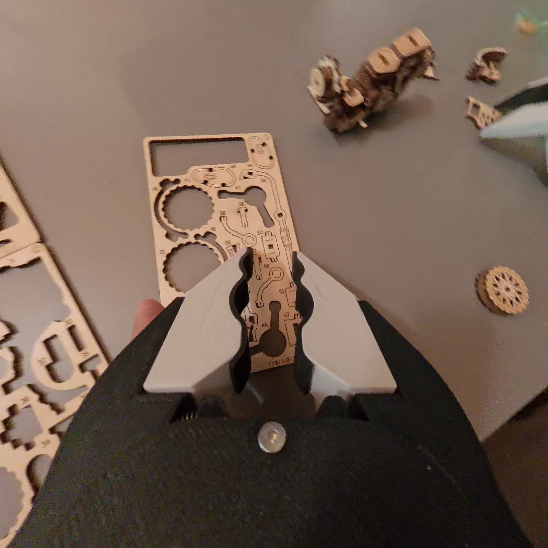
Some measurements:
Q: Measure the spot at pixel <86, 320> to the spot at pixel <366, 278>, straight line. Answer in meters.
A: 0.176 m
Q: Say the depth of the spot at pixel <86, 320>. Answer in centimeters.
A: 13.5 cm
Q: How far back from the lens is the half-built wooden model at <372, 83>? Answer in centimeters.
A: 16.7 cm
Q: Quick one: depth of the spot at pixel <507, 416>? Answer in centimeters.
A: 15.2 cm
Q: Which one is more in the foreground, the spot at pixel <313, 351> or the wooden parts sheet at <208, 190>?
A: The spot at pixel <313, 351>
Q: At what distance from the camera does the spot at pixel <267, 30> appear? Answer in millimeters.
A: 213 mm
